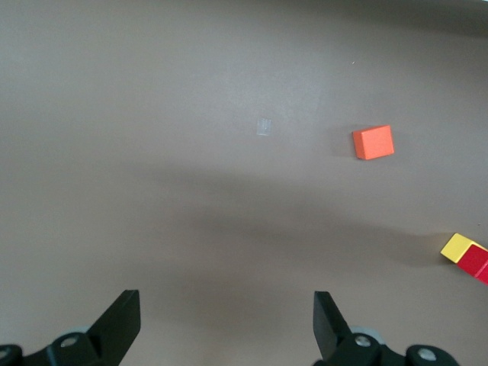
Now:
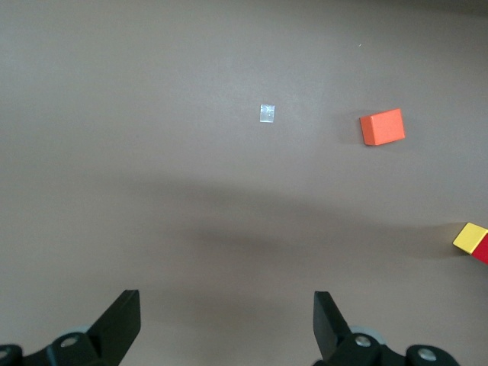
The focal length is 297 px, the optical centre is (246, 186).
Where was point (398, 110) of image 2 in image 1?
[388, 127]
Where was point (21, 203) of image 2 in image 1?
[33, 207]
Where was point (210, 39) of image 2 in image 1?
[210, 56]
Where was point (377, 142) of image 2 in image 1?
[367, 157]
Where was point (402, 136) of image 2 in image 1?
[392, 152]
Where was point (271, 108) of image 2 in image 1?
[268, 122]
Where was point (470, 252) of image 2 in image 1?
[456, 261]
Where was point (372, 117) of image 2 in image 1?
[363, 132]
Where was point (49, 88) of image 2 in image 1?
[59, 101]
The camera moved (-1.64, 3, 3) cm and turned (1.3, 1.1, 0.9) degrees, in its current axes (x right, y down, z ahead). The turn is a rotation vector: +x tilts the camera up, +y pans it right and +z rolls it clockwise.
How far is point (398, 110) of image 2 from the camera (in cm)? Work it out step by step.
Same point in image 1: (388, 127)
Lens distortion: small
Corrected for the turn = (388, 127) rotated by (-1.3, -1.1, -0.9) degrees = (380, 132)
Disparity in y = 132 - 110 = 22 px
Pixels from centre = 132 - 186 = -54 px
Depth = (focal length × move down - pixels from centre × move ahead) / disparity = (297 × 3 - (-54) × 3) / 22 = (891 - (-162)) / 22 = 1053 / 22 = 47.9 cm
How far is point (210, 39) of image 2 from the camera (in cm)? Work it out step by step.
Same point in image 1: (210, 56)
Lens distortion: small
Corrected for the turn = (210, 56) rotated by (-1.3, -1.1, -0.9) degrees = (203, 64)
Disparity in y = 64 - 39 = 25 px
Pixels from centre = 64 - 186 = -122 px
Depth = (focal length × move down - pixels from centre × move ahead) / disparity = (297 × 3 - (-122) × 3) / 25 = (891 - (-366)) / 25 = 1257 / 25 = 50.3 cm
